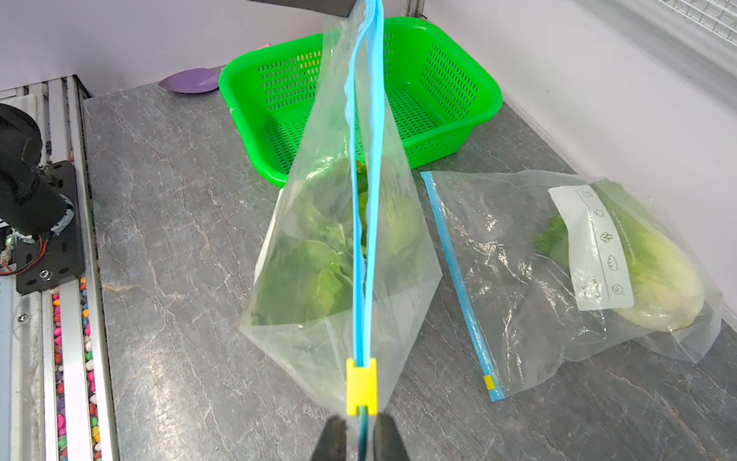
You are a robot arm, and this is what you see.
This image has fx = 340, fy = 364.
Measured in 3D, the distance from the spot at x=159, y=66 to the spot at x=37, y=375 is 53.8 centimeters.
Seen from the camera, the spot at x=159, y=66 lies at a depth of 65.6 centimeters.
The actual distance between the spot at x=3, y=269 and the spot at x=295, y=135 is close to 41.3 centimeters.
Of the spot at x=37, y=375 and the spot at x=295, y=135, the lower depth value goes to the spot at x=37, y=375.
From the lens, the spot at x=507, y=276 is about 46.6 centimeters away.
